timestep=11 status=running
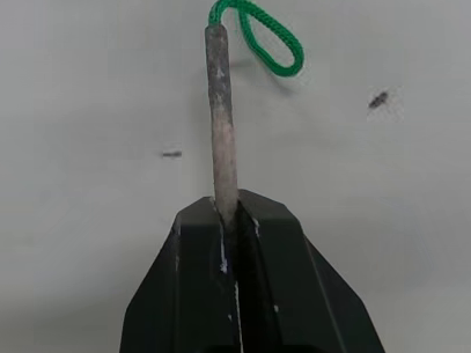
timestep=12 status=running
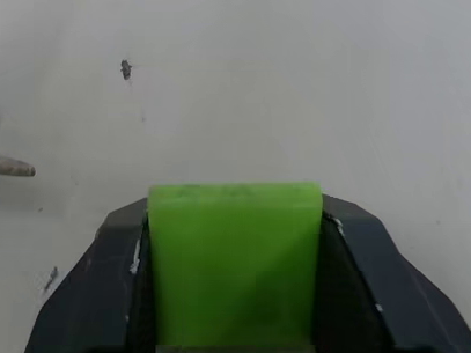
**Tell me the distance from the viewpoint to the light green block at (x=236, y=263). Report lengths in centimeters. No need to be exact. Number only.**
8

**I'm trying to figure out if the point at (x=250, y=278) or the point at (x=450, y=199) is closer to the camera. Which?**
point at (x=250, y=278)

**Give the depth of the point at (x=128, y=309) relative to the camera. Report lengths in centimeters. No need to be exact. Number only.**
6

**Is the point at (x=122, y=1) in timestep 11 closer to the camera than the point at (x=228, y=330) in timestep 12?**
no

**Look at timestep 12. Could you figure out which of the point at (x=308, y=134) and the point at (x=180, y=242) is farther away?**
point at (x=308, y=134)

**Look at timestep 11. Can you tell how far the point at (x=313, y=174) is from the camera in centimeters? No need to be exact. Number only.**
12

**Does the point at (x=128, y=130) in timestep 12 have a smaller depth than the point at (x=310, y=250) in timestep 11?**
no

